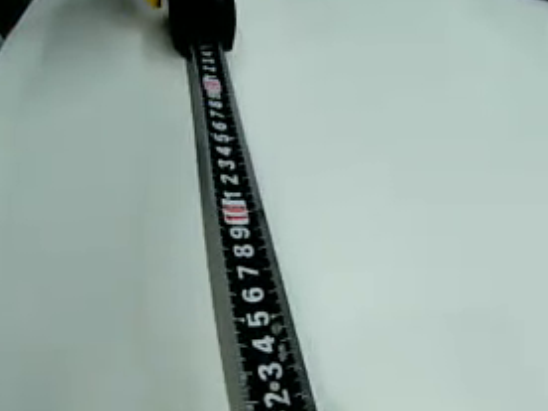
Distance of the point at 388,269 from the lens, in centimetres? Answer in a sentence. From where the picture was taken, the point at 388,269 is about 16 cm away.
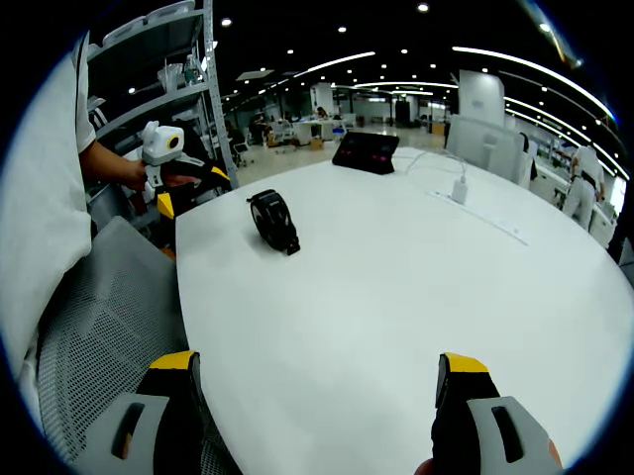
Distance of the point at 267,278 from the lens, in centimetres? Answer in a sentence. From where the picture was taken, the point at 267,278 is about 27 cm away.
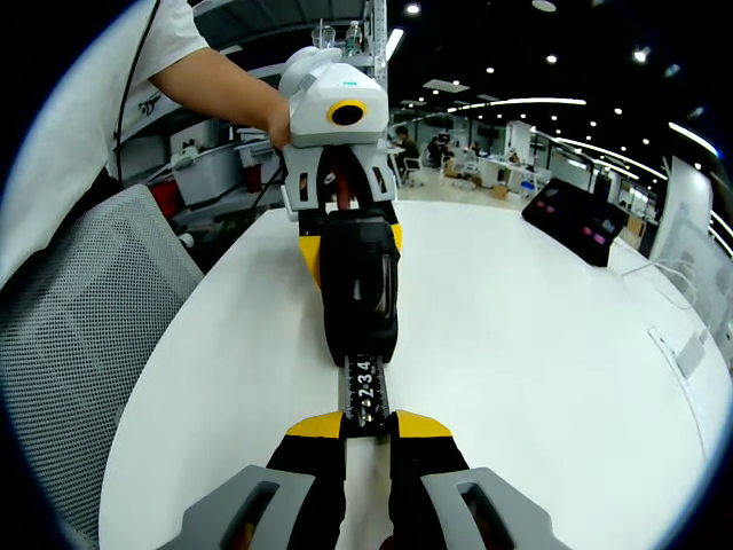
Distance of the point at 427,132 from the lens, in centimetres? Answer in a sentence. From where the picture was taken, the point at 427,132 is about 476 cm away.
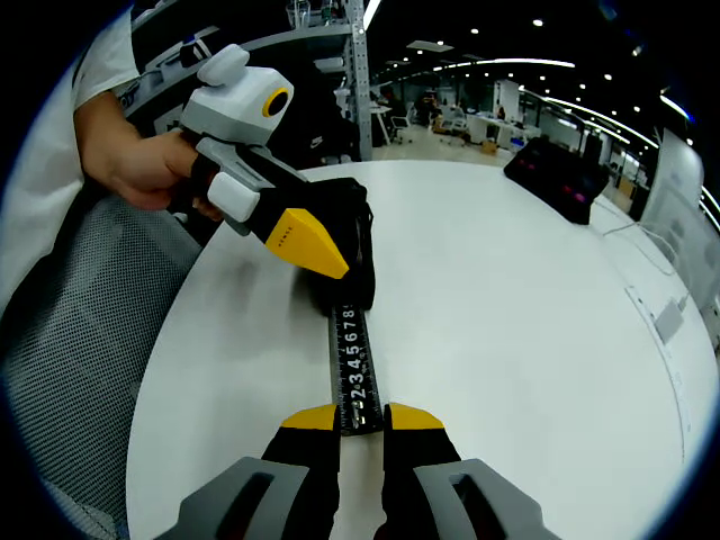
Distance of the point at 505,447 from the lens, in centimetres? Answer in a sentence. From where the picture was taken, the point at 505,447 is about 10 cm away.
